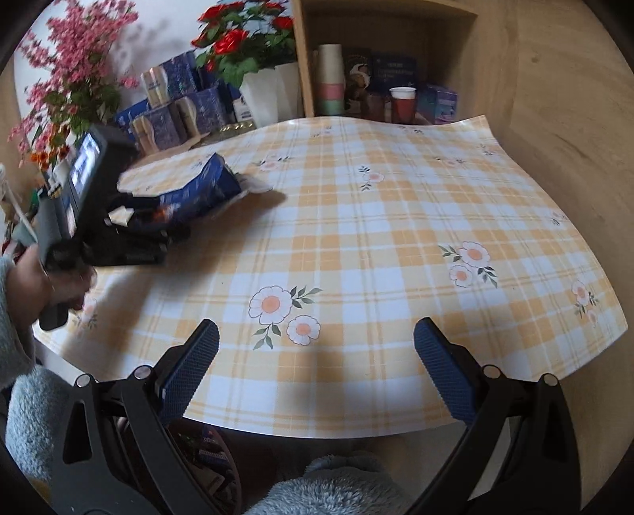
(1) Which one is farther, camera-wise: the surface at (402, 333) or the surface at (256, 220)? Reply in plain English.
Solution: The surface at (256, 220) is the more distant one.
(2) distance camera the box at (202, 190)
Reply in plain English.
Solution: About 25.5 cm.
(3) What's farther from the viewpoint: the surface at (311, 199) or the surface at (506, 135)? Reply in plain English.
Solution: the surface at (506, 135)
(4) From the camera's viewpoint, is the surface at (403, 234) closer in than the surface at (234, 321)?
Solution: No
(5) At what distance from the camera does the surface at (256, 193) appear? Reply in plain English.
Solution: It's about 33.4 cm away.
